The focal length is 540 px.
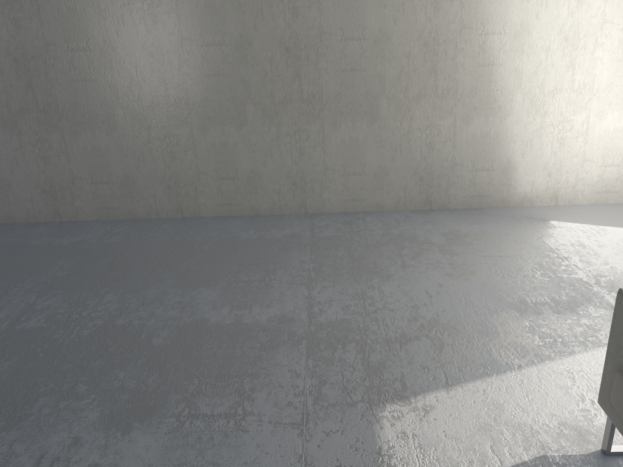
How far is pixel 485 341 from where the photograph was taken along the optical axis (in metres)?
2.50

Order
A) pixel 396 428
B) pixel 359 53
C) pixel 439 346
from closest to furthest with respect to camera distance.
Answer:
pixel 396 428, pixel 439 346, pixel 359 53

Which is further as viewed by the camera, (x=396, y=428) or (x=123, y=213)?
(x=123, y=213)

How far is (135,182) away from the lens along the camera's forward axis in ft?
14.0

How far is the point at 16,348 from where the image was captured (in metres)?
2.61

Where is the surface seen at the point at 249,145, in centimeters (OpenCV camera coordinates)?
(-48, -68, 416)

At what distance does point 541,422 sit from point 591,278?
1390 mm

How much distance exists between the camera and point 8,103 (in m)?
4.07

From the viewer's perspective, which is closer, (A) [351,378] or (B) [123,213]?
(A) [351,378]

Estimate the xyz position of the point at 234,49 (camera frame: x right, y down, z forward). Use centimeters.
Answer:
(-56, -134, 392)

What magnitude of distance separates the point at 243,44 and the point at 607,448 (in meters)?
3.31

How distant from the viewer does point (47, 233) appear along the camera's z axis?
13.6 feet

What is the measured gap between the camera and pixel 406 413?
2.06m

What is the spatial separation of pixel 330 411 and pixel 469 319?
3.21 feet

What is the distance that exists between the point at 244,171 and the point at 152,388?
228 cm

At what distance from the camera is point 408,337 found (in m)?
2.56

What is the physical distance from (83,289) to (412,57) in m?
2.73

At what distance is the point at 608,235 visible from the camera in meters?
3.67

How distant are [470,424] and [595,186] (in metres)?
2.99

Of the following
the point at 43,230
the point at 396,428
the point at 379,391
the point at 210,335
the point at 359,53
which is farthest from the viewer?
the point at 43,230

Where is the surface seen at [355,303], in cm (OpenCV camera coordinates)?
(23, 38, 289)

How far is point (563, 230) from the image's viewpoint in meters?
3.78

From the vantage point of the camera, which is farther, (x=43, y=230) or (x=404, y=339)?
(x=43, y=230)
